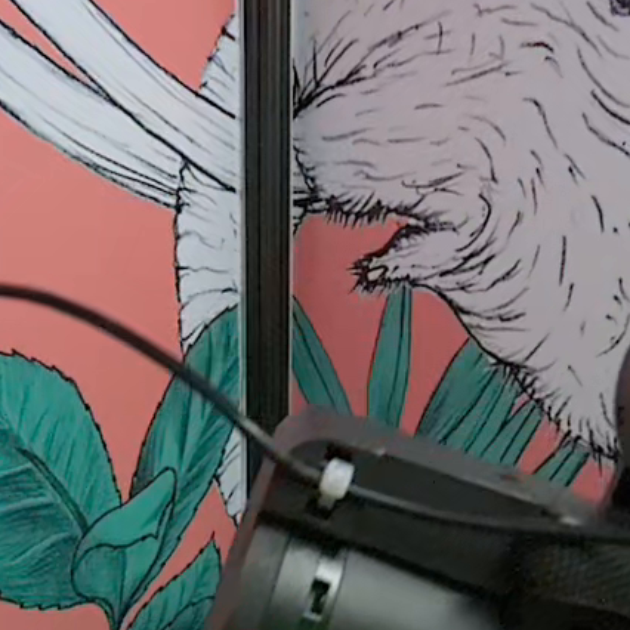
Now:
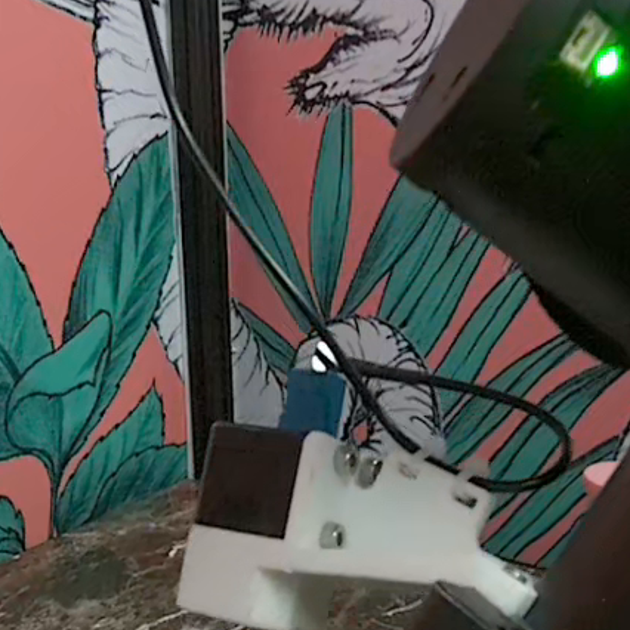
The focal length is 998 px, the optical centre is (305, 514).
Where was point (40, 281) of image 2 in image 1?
[113, 440]
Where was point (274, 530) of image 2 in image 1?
moved
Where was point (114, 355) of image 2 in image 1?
[177, 510]
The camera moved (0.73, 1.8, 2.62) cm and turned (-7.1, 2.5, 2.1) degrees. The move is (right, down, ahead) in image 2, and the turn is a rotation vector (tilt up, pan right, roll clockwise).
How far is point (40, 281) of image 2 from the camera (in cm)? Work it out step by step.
Same point in image 1: (113, 440)
Lens distortion: small, but non-square pixels can throw off triangulation
Estimated depth ≈ 76.5 cm
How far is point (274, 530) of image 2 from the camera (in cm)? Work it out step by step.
Same point in image 1: it moved, so can't triangulate
Estimated depth ≈ 23.2 cm
